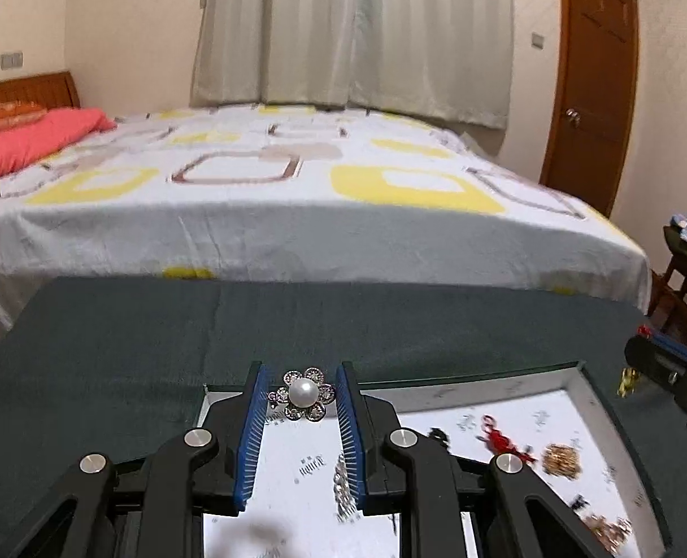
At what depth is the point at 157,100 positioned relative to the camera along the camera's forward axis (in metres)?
1.511

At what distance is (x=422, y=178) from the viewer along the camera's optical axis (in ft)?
1.839

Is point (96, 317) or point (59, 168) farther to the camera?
point (59, 168)

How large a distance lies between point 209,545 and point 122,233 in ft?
1.358

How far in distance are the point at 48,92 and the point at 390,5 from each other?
182.4 centimetres

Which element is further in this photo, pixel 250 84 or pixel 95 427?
pixel 250 84

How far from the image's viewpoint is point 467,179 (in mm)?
609

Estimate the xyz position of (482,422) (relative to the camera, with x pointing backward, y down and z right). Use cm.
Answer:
(-24.6, 11.2, 11.3)

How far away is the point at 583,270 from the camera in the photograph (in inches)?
18.68

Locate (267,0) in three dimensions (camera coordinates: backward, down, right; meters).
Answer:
(-1.252, -1.350, -0.315)

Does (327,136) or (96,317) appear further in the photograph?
(327,136)

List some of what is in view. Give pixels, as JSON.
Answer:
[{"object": "white-lined shallow tray", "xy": [597, 407]}]

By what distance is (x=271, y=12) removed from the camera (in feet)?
4.172

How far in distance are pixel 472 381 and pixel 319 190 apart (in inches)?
12.90

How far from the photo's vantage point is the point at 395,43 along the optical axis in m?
1.401

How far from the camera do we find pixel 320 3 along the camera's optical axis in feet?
4.216

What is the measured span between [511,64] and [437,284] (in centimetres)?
176.6

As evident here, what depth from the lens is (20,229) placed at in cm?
38.4
